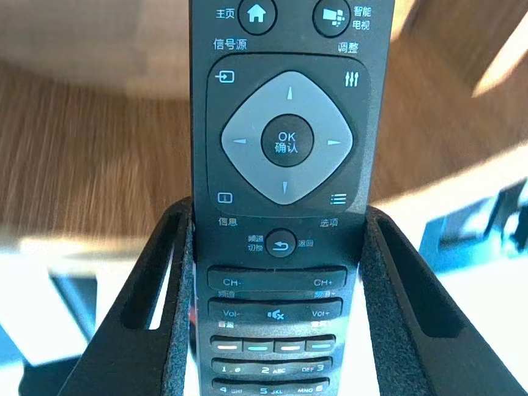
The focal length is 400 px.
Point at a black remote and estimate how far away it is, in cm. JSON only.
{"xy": [291, 54], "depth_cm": 9.5}
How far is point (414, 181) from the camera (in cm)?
18.2
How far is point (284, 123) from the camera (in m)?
0.100
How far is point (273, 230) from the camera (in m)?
0.110
